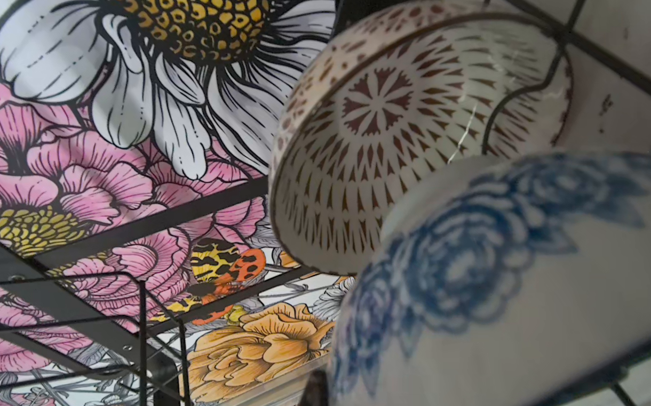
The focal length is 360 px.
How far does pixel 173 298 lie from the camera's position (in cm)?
38.1

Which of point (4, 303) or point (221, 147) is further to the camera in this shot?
point (4, 303)

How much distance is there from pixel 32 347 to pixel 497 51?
449 mm

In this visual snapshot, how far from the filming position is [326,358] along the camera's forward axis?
0.664 meters

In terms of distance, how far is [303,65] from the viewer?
237 millimetres

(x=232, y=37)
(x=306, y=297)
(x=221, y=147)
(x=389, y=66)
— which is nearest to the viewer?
(x=389, y=66)

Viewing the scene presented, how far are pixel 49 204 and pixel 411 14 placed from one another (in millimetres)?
267

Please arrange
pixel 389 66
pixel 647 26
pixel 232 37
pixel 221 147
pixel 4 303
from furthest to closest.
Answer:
pixel 4 303 → pixel 221 147 → pixel 232 37 → pixel 389 66 → pixel 647 26

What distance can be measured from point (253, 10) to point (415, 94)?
0.109 metres

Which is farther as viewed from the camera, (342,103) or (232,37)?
(232,37)

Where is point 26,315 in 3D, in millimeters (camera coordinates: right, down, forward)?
(-253, 88, 327)

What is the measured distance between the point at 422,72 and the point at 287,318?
425 millimetres

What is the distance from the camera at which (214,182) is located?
286 mm

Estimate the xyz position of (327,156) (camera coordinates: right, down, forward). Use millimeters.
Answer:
(1, -20, 159)

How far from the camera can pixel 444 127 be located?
167 mm

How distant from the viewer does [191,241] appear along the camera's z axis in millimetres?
327

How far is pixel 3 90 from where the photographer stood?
0.194m

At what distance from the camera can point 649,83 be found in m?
0.080

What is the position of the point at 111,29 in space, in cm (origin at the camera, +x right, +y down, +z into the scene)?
(-11.0, -8.4, 18.8)

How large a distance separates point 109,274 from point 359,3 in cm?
29.8

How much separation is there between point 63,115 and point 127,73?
1.74 inches

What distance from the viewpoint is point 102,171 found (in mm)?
247

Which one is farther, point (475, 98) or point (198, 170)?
point (198, 170)
